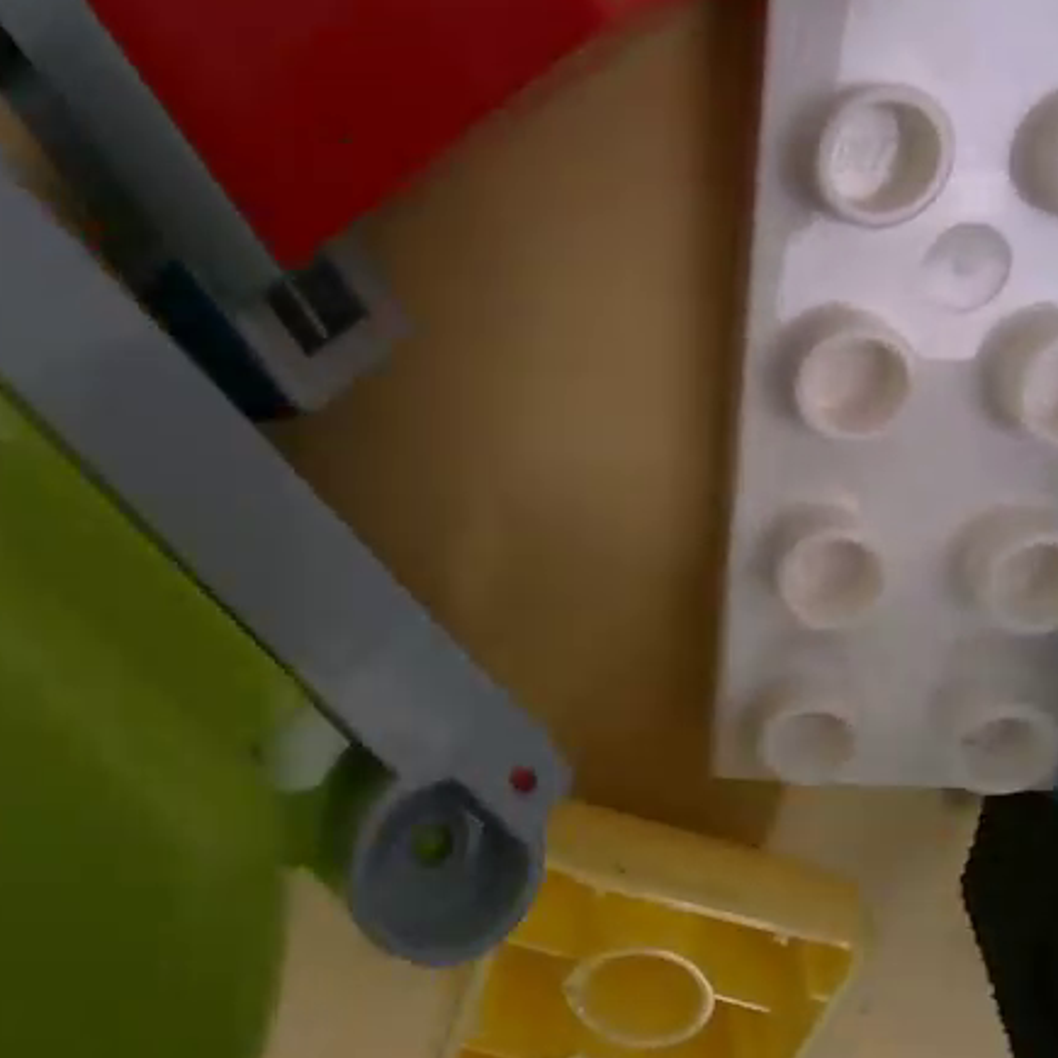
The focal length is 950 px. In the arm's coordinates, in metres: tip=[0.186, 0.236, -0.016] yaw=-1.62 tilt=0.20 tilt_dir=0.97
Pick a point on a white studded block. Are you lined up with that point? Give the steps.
White studded block: at (947, 373)
Where the gripper would land: (534, 847)
Offset right in the image ≈ 0.034 m
Offset up in the image ≈ 0.049 m
Image right, in the arm's axes = (cos(yaw), sin(yaw)) = (cos(-1.62), sin(-1.62)) = (-0.049, -0.999)
Image up, in the arm's axes = (-sin(yaw), cos(yaw)) = (0.999, -0.049)
Move = offset right * image right + offset up * image up = 0.034 * (-0.049, -0.999) + 0.049 * (0.999, -0.049) = (0.047, -0.036) m
Goal = tip + move = (0.186, 0.236) + (0.047, -0.036) = (0.233, 0.200) m
Distance to move = sqrt(0.047^2 + (-0.036)^2) = 0.059 m
Lined up (within 0.02 m)? 0.059 >= 0.02, so no
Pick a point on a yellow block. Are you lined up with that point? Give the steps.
Yellow block: at (665, 944)
Where the gripper would land: (534, 847)
Offset right in the image ≈ 0.014 m
Offset up in the image ≈ -0.005 m
Image right, in the arm's axes = (cos(yaw), sin(yaw)) = (cos(-1.62), sin(-1.62)) = (-0.049, -0.999)
Image up, in the arm's axes = (-sin(yaw), cos(yaw)) = (0.999, -0.049)
Move = offset right * image right + offset up * image up = 0.014 * (-0.049, -0.999) + (-0.005) * (0.999, -0.049) = (-0.006, -0.014) m
Goal = tip + move = (0.186, 0.236) + (-0.006, -0.014) = (0.180, 0.222) m
Distance to move = sqrt((-0.006)^2 + (-0.014)^2) = 0.015 m
Lined up (within 0.02 m)? 0.015 < 0.02, so yes
